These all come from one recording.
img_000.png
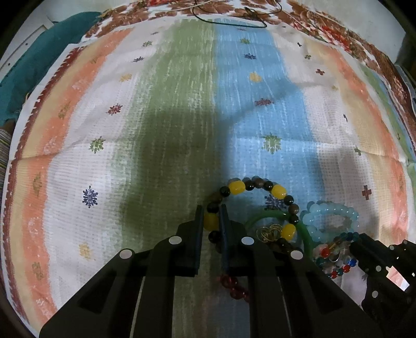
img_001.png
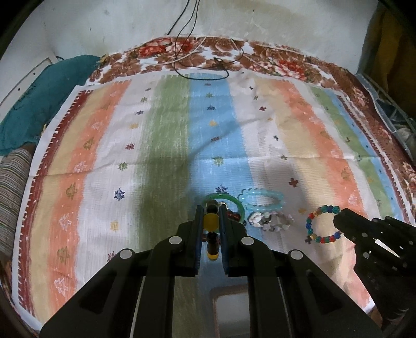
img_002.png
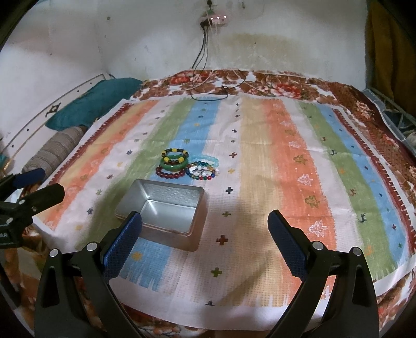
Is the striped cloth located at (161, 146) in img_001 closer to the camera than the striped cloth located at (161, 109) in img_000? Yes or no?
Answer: no
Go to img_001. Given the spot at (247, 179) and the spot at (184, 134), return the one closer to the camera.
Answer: the spot at (247, 179)
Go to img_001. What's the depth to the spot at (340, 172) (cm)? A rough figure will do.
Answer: 31 cm
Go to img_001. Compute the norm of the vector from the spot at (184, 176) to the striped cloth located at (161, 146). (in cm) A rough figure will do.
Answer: 9 cm
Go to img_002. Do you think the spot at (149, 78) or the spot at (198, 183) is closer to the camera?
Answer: the spot at (198, 183)
